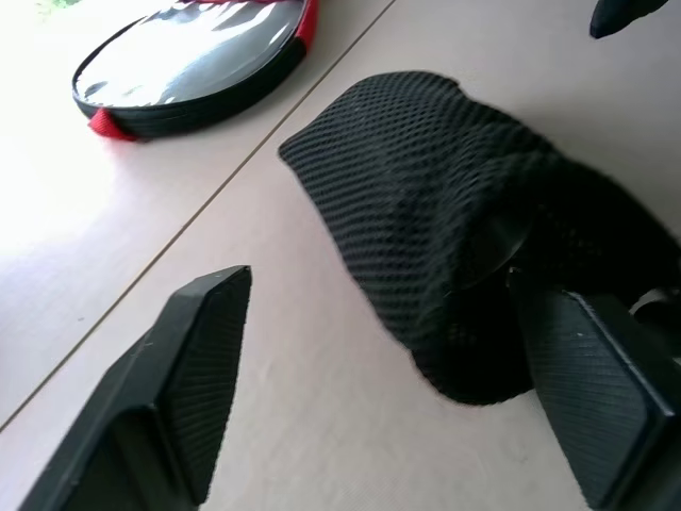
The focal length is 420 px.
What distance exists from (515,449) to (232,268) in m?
0.09

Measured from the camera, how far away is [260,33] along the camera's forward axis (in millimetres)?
279

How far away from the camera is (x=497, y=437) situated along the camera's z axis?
4.61 inches

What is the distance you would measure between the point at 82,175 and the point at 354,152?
0.591 ft

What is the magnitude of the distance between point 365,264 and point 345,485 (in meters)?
0.07

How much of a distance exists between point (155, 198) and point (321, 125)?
4.07 inches

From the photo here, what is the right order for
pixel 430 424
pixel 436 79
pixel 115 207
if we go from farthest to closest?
pixel 115 207
pixel 436 79
pixel 430 424

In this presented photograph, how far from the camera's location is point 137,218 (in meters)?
0.21

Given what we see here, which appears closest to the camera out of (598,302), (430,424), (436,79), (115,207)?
(598,302)

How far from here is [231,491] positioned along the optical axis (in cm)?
12.3

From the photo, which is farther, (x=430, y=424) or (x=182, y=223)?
(x=182, y=223)

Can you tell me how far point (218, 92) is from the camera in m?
0.25

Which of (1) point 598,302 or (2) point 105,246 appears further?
(2) point 105,246

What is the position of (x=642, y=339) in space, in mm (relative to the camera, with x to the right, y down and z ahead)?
(47, 13, 64)

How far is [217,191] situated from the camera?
0.22m

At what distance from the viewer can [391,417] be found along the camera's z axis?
128 millimetres

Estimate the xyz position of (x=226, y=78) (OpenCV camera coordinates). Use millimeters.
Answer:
(-71, -108, 253)

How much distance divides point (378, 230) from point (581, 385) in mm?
70

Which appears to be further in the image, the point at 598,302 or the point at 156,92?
the point at 156,92

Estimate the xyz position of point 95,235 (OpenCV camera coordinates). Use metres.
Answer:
(-0.126, -0.010, 0.210)

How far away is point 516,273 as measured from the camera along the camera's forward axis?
0.10m

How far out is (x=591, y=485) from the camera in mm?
67
